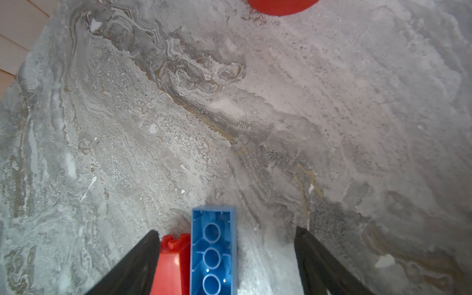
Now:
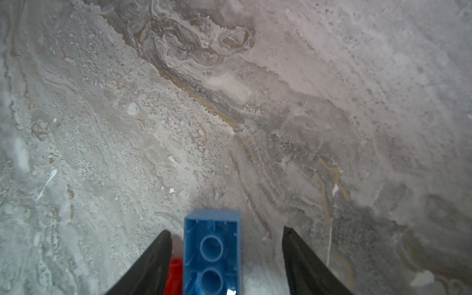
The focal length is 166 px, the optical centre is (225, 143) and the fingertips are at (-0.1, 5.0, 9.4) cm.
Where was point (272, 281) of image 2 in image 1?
[262, 263]
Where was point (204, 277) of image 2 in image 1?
[207, 254]
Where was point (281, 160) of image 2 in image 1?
[267, 165]
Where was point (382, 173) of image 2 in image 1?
[349, 174]
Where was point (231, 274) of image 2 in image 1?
[227, 253]
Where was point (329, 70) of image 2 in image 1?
[304, 94]
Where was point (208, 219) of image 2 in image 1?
[210, 210]
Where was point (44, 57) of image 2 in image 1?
[88, 91]
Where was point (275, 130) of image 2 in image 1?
[262, 142]
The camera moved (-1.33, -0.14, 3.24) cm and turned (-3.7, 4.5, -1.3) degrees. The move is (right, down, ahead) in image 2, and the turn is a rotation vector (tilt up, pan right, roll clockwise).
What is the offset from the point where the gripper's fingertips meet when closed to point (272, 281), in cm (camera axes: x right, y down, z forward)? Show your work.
Match in image 1: (262, 263)
Lens distortion: small
Without the rotation = (262, 263) rotated by (3.7, -4.5, 1.3) degrees = (245, 247)
Shift in y = 247 - 281 = -34 px
Pixels from centre = 247 - 143 = 104 px
Depth = (focal length * move down - pixels from centre * move ahead) / shift = (166 * (-0.14) - 104 * 3.24) / (-34) = (-23.24 - 336.96) / (-34) = -360.2 / (-34) = 10.6 cm
Right of the camera ~ 3.1 cm
Down from the camera ~ 8.3 cm
From the fingertips = (right, down, depth) - fingertips = (3.1, 8.3, 10.6) - (-0.1, 5.0, 9.4) = (3.2, 3.3, 1.2) cm
Would the fingertips close on that exact spot? no
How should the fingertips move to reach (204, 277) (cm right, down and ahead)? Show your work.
Match in image 1: (207, 254)
Lens distortion: small
Without the rotation = (207, 254) rotated by (3.7, -4.5, 1.3) degrees = (192, 240)
Shift in y = 240 - 277 = -37 px
Pixels from centre = 240 - 143 = 97 px
Depth = (focal length * move down - pixels from centre * move ahead) / shift = (166 * (-0.14) - 97 * 3.24) / (-37) = (-23.24 - 314.28) / (-37) = -337.52 / (-37) = 9.1 cm
Right of the camera ~ -1.1 cm
Down from the camera ~ 6.9 cm
From the fingertips = (right, down, depth) - fingertips = (-1.1, 6.9, 9.1) - (-0.1, 5.0, 9.4) = (-1.0, 1.9, -0.3) cm
Would the fingertips close on that exact spot? maybe
